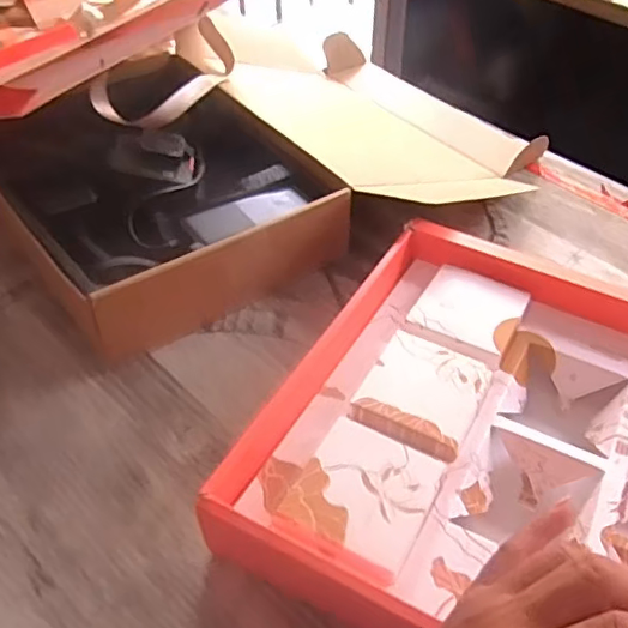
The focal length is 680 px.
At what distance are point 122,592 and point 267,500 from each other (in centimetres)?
10.7

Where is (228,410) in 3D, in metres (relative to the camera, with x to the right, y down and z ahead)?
(-0.068, 0.078, 0.576)

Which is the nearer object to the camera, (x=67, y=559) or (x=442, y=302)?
(x=67, y=559)

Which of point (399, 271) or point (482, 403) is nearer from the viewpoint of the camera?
point (482, 403)

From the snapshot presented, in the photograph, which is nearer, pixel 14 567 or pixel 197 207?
pixel 14 567

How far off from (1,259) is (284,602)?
1.518ft

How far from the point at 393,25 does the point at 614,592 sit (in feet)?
4.38

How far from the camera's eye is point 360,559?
0.43 m

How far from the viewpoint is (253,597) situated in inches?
18.34

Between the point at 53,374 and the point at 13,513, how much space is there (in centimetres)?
12.1

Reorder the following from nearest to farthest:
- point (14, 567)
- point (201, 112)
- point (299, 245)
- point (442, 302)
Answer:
point (14, 567) < point (442, 302) < point (299, 245) < point (201, 112)

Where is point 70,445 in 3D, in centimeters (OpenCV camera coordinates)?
(-18.3, 9.8, 55.4)

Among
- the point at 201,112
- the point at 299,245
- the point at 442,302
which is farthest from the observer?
the point at 201,112

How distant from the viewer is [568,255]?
2.320ft

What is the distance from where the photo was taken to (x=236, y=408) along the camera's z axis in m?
0.58

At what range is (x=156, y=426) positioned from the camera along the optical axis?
56.4 cm

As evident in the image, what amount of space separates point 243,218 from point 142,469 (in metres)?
0.24

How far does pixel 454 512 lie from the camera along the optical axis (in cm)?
46.4

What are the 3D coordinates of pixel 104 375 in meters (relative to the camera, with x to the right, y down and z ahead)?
(-0.171, 0.050, 0.598)

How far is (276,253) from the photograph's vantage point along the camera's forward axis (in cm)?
63.7

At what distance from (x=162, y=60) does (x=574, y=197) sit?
1.709ft

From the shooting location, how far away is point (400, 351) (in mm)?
540

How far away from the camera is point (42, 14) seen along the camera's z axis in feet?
3.58
